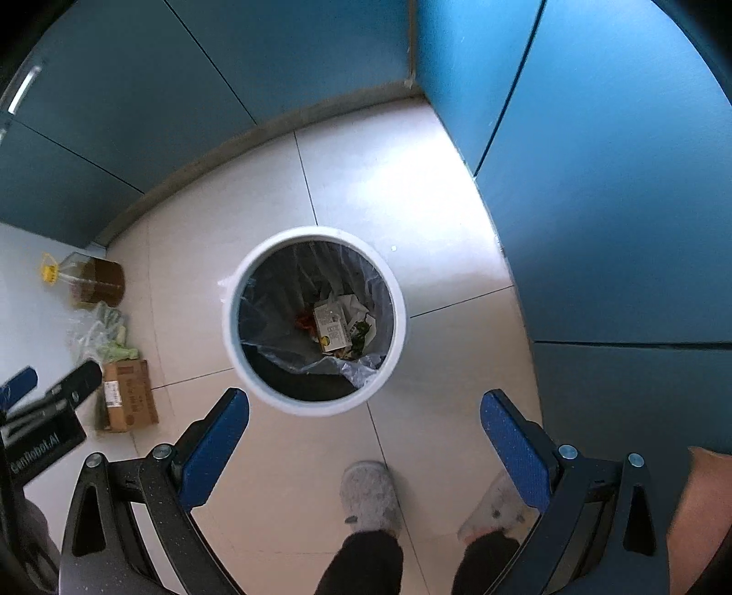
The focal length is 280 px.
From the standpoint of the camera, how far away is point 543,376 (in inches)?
17.56

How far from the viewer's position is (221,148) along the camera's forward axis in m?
0.61

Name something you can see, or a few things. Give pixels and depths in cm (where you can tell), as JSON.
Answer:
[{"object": "green scrap", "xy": [361, 329], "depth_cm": 56.3}, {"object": "white round trash bin", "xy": [399, 329], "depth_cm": 32.5}, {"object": "cardboard box", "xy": [129, 397], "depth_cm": 57.1}, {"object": "printed carton", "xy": [332, 327], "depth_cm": 54.7}, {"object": "red wrapper", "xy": [304, 320], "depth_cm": 55.7}, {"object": "oil jug", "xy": [93, 280]}]

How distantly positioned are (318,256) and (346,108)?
51.7 cm

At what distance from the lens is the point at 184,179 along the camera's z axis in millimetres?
666

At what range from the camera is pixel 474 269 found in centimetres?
56.9

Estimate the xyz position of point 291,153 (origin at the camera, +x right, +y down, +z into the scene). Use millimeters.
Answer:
(-196, -412, 652)

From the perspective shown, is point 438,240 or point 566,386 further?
point 438,240

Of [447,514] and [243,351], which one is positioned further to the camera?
[447,514]

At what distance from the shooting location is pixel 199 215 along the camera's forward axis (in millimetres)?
684

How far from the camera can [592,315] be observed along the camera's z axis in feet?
0.85

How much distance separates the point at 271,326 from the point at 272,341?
0.085 feet

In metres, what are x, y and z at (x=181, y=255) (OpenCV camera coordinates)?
(-0.531, -0.155, 0.685)

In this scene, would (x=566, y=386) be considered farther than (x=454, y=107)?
No

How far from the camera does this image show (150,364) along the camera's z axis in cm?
68.2

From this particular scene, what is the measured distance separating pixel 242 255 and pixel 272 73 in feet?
1.48

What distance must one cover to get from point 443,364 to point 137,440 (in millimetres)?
1035

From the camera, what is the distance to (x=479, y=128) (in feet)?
1.25
